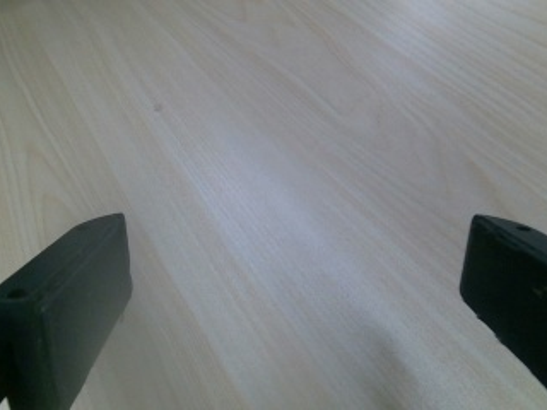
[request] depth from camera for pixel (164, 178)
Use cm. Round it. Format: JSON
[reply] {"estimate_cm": 20}
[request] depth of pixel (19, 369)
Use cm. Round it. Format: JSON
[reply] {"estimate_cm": 6}
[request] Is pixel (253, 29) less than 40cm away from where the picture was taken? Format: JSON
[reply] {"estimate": true}
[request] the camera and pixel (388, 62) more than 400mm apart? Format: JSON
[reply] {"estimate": false}
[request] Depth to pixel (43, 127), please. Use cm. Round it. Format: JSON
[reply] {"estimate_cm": 23}
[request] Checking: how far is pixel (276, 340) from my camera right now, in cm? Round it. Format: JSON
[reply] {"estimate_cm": 15}
